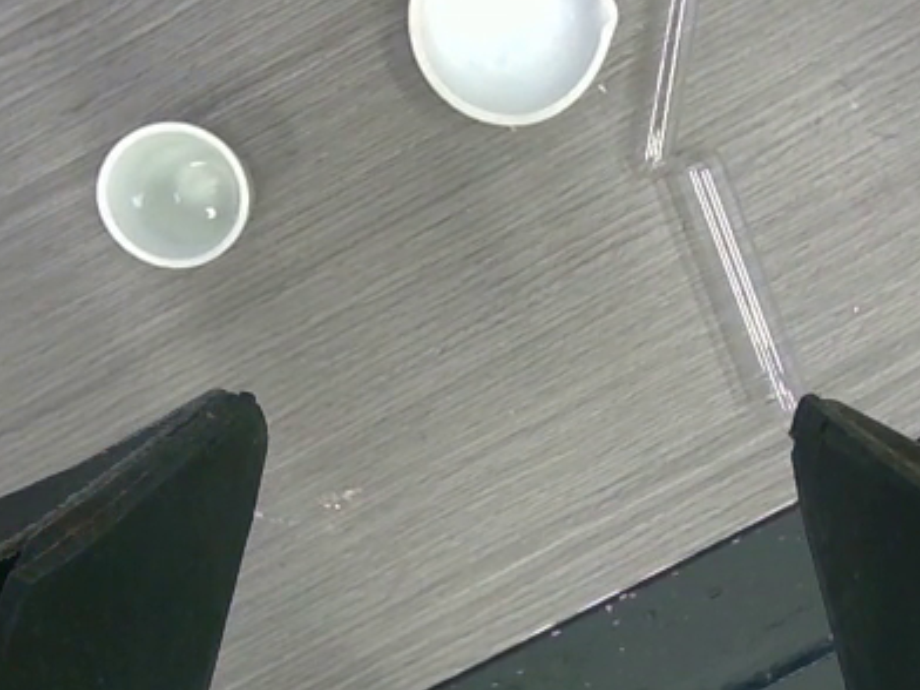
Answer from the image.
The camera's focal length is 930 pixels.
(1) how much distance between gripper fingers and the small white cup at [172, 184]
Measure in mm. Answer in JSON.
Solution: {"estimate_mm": 200}
